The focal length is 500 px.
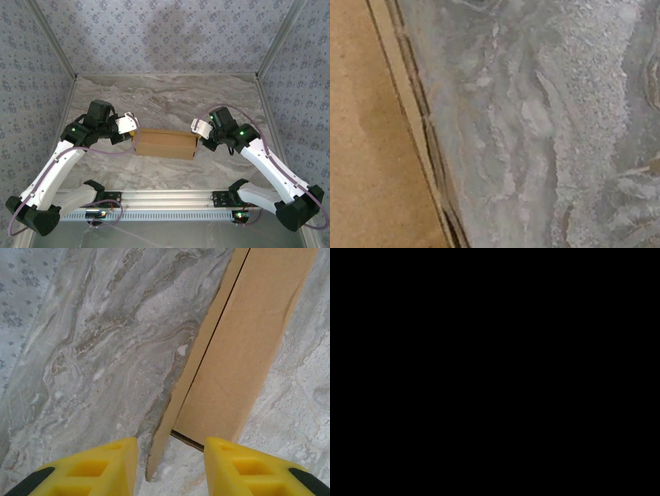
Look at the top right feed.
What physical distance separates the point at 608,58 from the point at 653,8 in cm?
4.8

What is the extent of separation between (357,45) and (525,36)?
0.689 feet

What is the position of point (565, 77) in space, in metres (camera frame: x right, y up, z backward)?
(0.042, 0.027, -0.303)

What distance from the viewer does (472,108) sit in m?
0.283

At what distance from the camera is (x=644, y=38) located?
324mm

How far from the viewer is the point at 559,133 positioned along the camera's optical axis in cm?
29.5

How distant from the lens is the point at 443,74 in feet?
0.927

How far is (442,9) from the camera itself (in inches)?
11.41

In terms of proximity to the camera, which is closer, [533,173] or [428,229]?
[428,229]

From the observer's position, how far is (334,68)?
0.098 meters

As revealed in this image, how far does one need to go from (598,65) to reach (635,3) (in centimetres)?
5.0

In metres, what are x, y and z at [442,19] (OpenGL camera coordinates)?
(-0.030, 0.059, -0.289)

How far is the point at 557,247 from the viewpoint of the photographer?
281 mm

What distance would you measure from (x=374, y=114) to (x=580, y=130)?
0.216 meters

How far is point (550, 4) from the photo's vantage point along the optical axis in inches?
12.19

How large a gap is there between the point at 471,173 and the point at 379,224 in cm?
18.5

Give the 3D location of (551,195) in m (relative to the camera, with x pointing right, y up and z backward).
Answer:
(0.032, -0.041, -0.286)

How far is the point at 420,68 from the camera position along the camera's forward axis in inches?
11.01

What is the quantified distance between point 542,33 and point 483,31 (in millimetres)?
37
